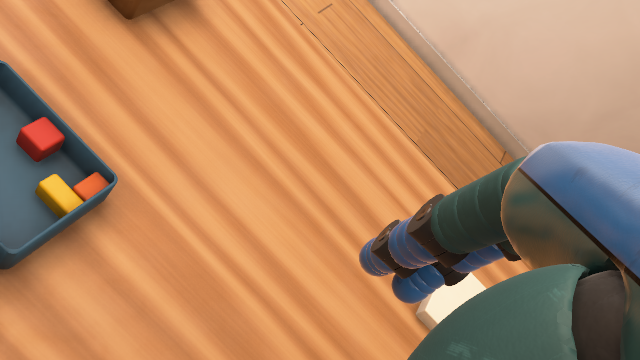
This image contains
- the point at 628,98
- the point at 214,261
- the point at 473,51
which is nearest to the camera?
the point at 214,261

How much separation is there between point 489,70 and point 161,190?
2.212 m

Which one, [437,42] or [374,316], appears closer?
[374,316]

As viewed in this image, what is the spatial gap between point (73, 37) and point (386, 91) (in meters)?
1.831

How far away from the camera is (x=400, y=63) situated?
2494 millimetres

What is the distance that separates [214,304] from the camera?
0.524 m

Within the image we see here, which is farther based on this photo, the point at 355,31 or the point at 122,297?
the point at 355,31

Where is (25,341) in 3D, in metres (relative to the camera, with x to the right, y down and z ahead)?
(-0.213, 0.117, 0.421)

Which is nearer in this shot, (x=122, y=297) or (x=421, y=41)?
(x=122, y=297)

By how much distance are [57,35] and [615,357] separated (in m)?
0.597

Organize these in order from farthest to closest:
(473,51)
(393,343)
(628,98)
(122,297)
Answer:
(473,51)
(628,98)
(393,343)
(122,297)

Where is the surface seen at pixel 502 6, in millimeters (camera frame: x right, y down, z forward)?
(740, -703, 2359)

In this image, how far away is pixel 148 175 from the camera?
0.550 metres

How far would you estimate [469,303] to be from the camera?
0.091m

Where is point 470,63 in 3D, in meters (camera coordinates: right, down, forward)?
(0.657, -0.509, 2.541)

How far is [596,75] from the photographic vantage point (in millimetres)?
2332

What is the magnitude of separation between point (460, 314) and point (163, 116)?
0.543 meters

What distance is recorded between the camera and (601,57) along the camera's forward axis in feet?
7.509

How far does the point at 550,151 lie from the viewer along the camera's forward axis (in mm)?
121

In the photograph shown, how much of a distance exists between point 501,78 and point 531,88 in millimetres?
131

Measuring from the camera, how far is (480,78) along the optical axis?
255.6 cm

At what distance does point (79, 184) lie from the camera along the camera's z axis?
478 mm

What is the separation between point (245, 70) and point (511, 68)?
79.34 inches
